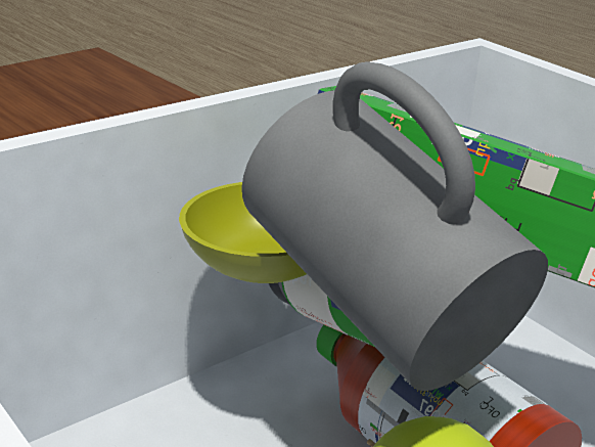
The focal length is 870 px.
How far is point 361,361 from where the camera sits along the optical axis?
44.5cm

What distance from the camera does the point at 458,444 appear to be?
1.139 ft

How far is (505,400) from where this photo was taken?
404mm

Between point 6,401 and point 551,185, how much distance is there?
0.286 meters

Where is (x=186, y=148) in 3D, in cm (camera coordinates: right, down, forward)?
(-5.7, -3.8, 44.7)

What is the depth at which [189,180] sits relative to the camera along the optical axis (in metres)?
0.457

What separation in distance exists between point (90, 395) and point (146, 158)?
0.138 m

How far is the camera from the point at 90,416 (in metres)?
0.481

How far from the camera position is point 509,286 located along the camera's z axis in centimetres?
31.4

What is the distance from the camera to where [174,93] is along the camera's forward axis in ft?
3.059

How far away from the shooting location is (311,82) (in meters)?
0.483

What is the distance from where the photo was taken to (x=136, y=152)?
42.9 centimetres

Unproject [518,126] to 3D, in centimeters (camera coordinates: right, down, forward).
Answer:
(14.0, -6.1, 55.2)

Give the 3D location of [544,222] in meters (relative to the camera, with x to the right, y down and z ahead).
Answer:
(0.109, 0.000, 0.384)
